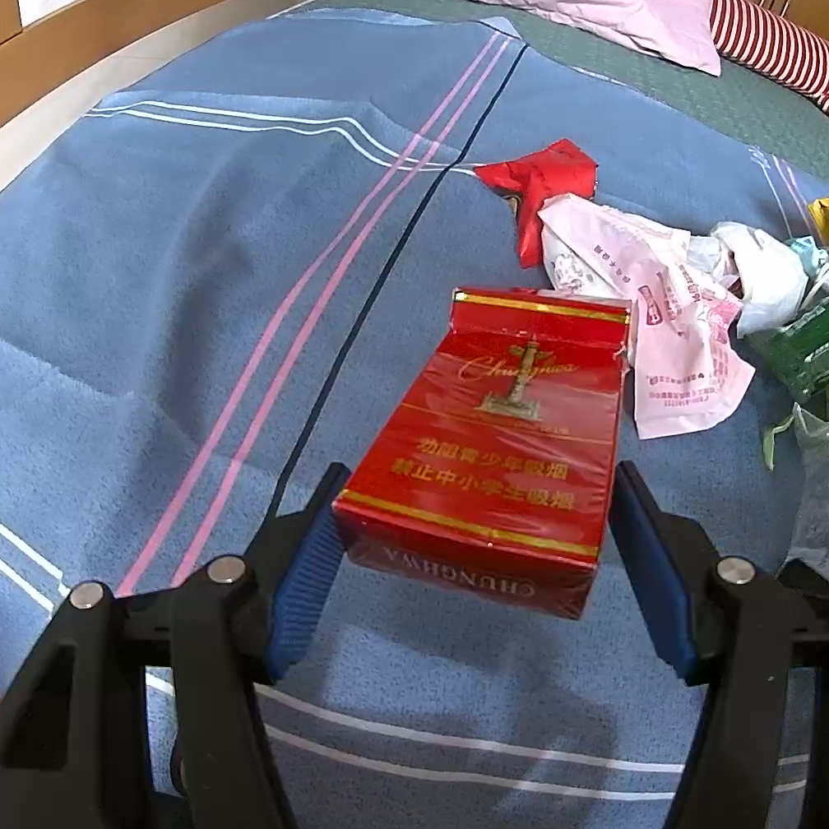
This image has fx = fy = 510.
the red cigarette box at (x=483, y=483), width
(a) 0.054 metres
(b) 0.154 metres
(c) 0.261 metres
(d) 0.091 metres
(a)
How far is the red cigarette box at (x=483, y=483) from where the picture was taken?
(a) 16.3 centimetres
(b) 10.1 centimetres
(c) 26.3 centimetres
(b)
